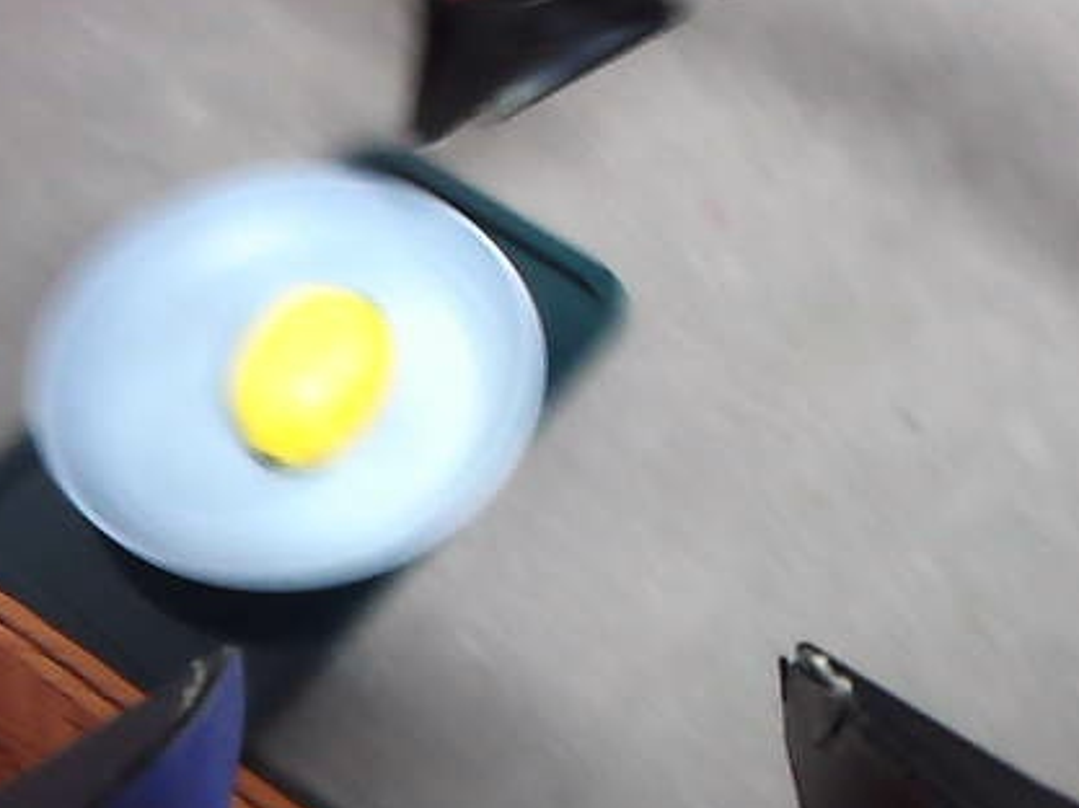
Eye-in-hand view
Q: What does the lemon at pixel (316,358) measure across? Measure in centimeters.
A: About 5.9 centimeters, judging by the image.
